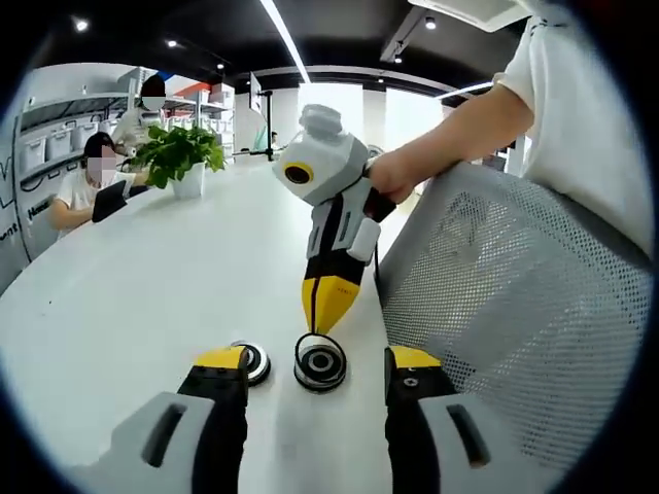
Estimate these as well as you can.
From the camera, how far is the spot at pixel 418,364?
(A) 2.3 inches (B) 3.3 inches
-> B
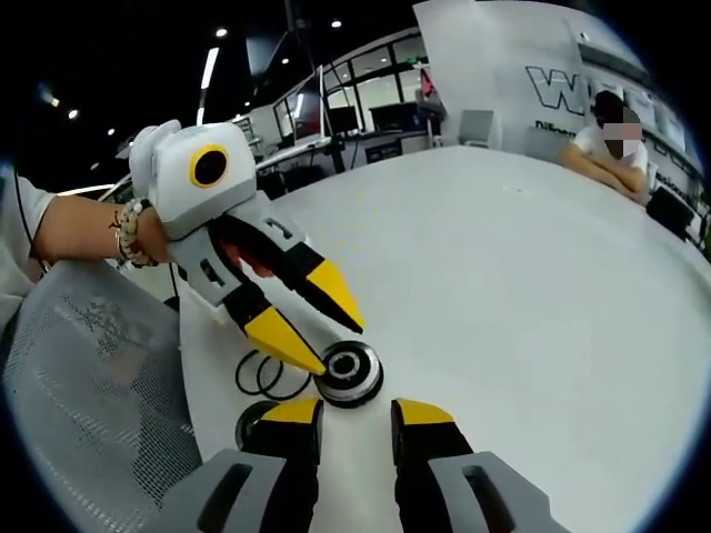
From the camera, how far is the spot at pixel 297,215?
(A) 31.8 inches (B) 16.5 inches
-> B
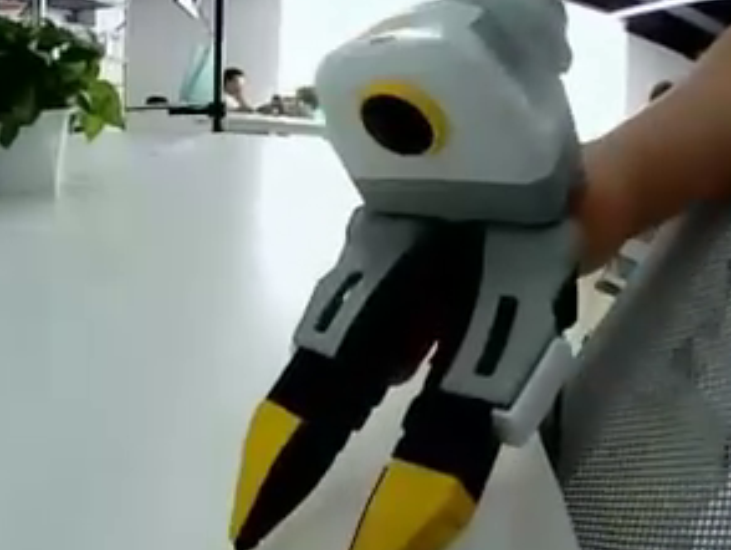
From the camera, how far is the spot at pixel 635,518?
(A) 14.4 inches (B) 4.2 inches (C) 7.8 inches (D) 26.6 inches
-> C
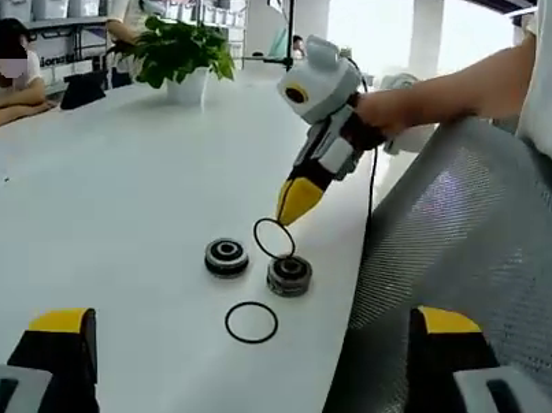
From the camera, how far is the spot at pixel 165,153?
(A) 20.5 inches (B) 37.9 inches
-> A
